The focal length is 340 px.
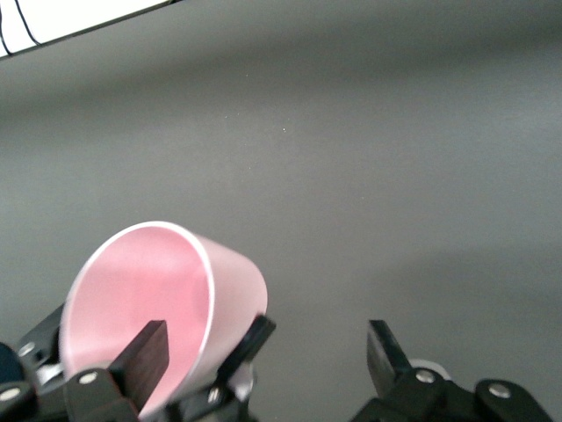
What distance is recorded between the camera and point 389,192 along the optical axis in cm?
50.0

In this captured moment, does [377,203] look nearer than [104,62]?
Yes

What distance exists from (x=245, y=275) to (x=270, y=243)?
1.137 feet

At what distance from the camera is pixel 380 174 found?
0.502 meters

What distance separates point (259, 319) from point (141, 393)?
0.311 feet

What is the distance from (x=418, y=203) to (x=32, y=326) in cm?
80.0

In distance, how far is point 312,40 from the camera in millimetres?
511

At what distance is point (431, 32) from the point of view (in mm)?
468

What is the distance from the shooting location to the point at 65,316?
0.187m

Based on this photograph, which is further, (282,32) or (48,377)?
(282,32)

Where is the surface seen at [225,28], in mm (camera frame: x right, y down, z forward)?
(-94, -297, 546)

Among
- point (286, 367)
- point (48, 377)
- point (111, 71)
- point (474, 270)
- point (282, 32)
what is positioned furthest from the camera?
point (111, 71)

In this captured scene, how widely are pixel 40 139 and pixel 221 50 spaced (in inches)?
16.25

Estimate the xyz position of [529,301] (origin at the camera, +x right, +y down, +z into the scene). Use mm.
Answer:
(339, 123, 464)

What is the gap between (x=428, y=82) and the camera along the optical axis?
474mm

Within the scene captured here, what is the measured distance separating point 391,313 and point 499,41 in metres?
0.405

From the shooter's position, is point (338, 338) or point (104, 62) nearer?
point (338, 338)

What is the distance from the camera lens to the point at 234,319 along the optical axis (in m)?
0.183

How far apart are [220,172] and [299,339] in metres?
0.304

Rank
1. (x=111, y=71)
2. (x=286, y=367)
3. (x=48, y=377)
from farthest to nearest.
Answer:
(x=111, y=71)
(x=286, y=367)
(x=48, y=377)

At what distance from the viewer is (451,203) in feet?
1.572

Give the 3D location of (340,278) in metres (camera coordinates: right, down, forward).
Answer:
(0.089, 0.103, 0.530)

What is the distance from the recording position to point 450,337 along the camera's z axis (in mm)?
494
